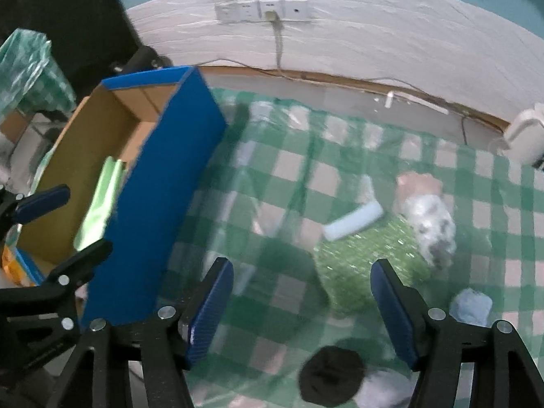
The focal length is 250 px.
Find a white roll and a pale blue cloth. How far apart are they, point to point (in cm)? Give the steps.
White roll: pixel (352, 221), depth ≈ 26.0 cm
Pale blue cloth: pixel (471, 307), depth ≈ 18.6 cm
Gap in the image plane ≈ 13.6 cm
Depth gap = 26.0 - 18.6 = 7.4 cm
Distance = sqrt(gap in the image plane^2 + depth gap^2) = sqrt(13.6^2 + 7.4^2) = 15.5 cm
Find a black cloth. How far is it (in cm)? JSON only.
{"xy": [332, 377], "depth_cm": 16.2}
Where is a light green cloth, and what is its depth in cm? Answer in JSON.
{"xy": [99, 197], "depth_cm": 30.6}
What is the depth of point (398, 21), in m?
0.55
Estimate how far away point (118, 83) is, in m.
0.29
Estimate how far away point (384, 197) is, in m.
0.28
